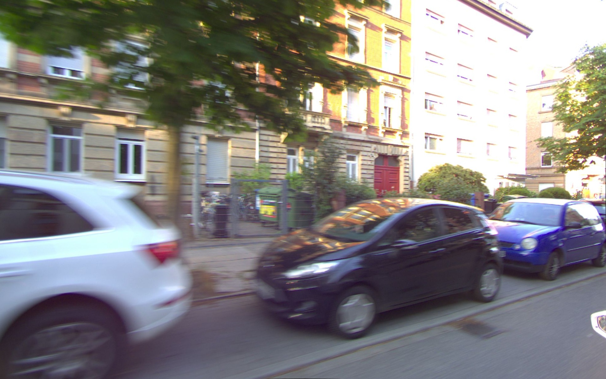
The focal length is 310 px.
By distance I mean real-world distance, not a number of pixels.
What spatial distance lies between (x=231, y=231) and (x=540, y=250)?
23.9 ft

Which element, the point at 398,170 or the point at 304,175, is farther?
the point at 398,170

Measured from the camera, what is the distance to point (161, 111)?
419 centimetres

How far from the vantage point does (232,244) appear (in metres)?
8.05

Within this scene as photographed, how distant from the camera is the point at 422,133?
22286mm

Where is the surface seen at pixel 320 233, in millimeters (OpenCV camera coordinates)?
(197, 516, 4026)

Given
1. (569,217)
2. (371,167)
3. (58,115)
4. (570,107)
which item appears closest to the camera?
(569,217)

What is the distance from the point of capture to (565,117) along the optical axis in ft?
46.5

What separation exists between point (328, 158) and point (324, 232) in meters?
5.92

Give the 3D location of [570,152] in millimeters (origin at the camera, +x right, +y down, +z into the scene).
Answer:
(13263, -1877, 15523)

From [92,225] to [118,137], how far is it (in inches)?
614

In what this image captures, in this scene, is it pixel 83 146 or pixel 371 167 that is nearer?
pixel 83 146

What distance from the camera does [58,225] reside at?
2.28 metres

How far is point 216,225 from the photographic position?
8.95m

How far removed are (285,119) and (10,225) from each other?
13.9 feet

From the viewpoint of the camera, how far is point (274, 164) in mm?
16184

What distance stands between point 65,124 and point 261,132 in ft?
26.3

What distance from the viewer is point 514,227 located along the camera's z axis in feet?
20.0

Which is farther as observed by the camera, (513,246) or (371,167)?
(371,167)

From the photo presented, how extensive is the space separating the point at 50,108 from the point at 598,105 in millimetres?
21460

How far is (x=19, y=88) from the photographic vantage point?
11029 millimetres

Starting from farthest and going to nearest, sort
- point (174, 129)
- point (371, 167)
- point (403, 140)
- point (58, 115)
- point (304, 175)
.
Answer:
point (403, 140), point (371, 167), point (58, 115), point (304, 175), point (174, 129)

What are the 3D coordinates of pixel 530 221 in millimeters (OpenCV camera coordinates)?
(5367, 671, 7396)
